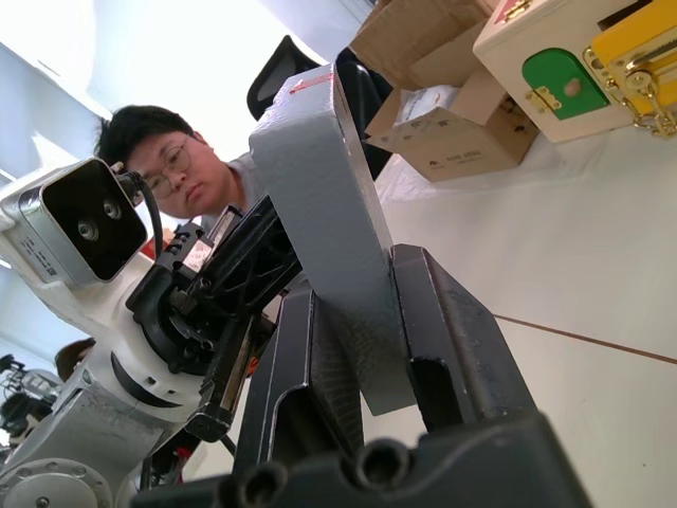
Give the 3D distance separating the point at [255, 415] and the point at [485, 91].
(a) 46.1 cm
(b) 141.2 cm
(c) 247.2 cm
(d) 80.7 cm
a
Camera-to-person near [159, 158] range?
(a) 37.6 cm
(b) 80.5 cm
b
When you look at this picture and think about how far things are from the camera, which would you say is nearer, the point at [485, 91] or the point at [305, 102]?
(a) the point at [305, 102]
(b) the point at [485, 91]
a
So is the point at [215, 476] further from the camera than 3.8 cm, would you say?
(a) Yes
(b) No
a
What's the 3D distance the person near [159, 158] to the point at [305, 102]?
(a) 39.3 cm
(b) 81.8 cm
b
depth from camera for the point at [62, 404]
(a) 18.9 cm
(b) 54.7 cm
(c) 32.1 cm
a
